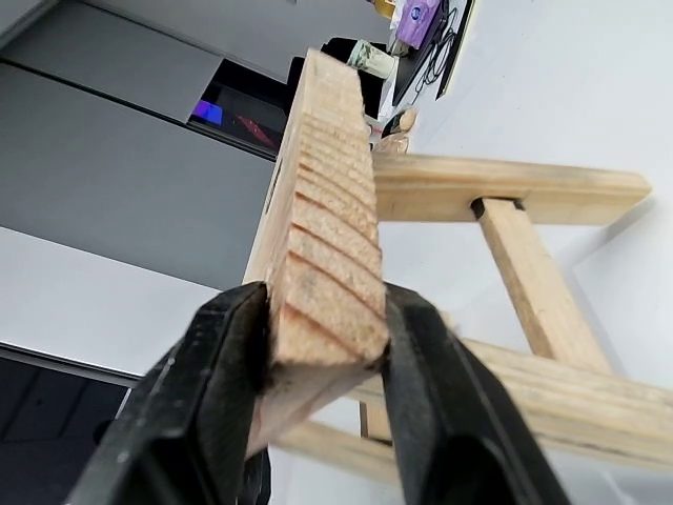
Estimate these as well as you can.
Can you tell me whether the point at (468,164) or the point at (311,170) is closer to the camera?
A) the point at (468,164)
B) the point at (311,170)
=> B
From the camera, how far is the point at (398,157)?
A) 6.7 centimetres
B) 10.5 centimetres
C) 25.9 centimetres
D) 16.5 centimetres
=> D
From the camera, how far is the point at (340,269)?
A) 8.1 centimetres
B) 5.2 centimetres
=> A
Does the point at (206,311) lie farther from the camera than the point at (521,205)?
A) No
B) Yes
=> A
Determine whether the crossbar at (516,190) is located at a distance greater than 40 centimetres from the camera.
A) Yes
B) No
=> B
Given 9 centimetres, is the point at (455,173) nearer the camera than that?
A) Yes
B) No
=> B
